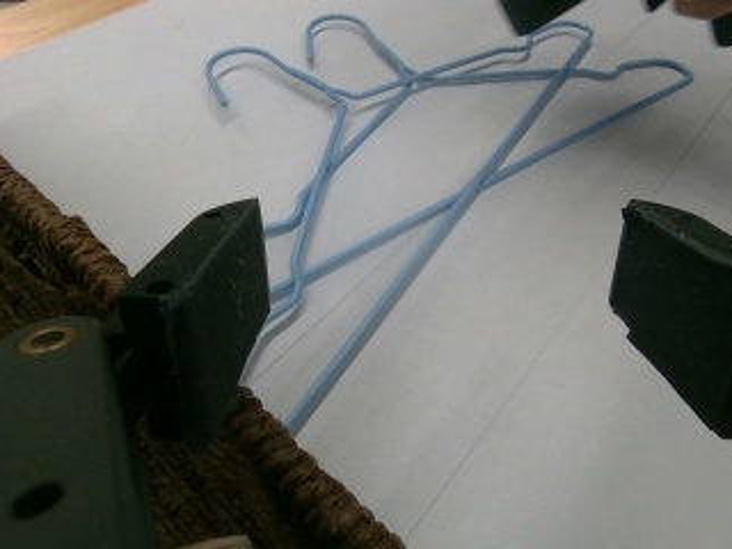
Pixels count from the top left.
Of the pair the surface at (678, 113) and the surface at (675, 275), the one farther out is the surface at (678, 113).
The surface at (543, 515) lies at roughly 19.4 centimetres from the camera.
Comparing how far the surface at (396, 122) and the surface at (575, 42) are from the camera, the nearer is the surface at (396, 122).
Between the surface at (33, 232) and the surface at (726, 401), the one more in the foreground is the surface at (726, 401).
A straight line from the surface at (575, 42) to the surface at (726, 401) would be 39.3 centimetres long.
